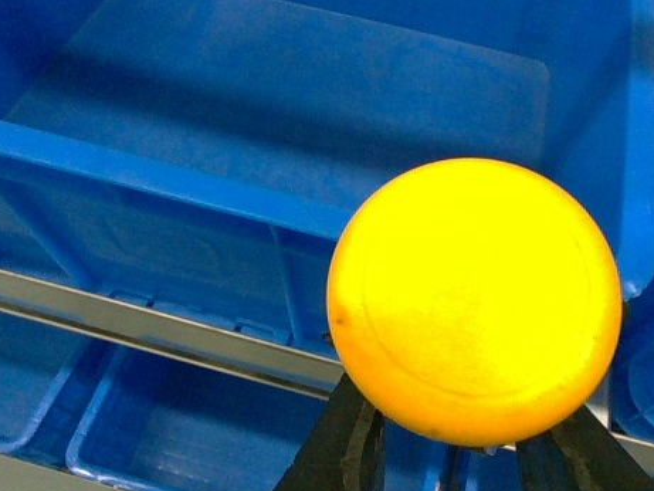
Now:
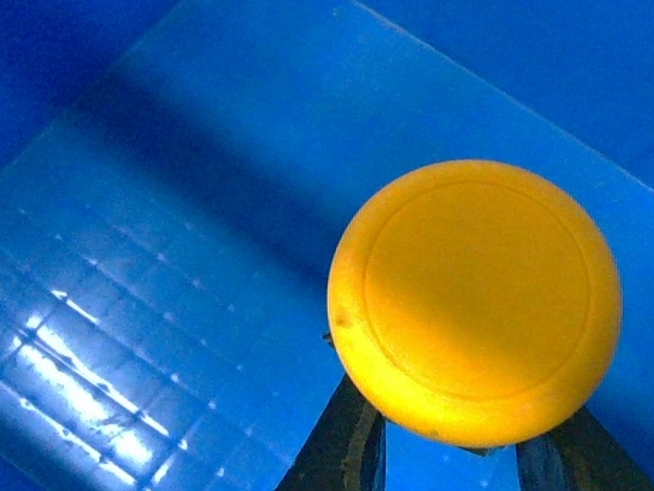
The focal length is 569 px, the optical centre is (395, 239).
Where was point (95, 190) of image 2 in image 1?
[68, 118]
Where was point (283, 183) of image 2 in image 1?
[193, 88]
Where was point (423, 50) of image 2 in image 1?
[263, 1]
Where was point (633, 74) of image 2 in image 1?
out of view
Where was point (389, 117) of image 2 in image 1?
[251, 39]
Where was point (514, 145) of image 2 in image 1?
[336, 35]
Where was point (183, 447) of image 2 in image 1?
hidden
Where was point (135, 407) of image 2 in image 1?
hidden
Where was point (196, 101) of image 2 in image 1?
[122, 59]
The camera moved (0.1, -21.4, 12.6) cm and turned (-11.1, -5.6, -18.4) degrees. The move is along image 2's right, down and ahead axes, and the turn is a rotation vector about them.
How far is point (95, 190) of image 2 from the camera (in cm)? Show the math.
Same point in image 1: (68, 118)
Lens distortion: small
Without the rotation = (68, 118) rotated by (11.1, 5.6, 18.4) degrees = (189, -87)
Disparity in y = -87 - 190 = -277 px
Pixels from centre = -87 - 239 = -326 px
Depth = (focal length * move down - pixels from centre * move ahead) / disparity = (569 * (-21.4) - (-326) * 12.6) / (-277) = (-12176.6 - (-4107.6)) / (-277) = -8069 / (-277) = 29.1 cm
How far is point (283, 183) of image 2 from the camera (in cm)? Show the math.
Same point in image 1: (193, 88)
Lens distortion: small
Without the rotation = (193, 88) rotated by (11.1, 5.6, 18.4) degrees = (318, -83)
Disparity in y = -83 - 183 = -266 px
Pixels from centre = -83 - 239 = -322 px
Depth = (focal length * move down - pixels from centre * move ahead) / disparity = (569 * (-21.4) - (-322) * 12.6) / (-266) = (-12176.6 - (-4057.2)) / (-266) = -8119.4 / (-266) = 30.5 cm
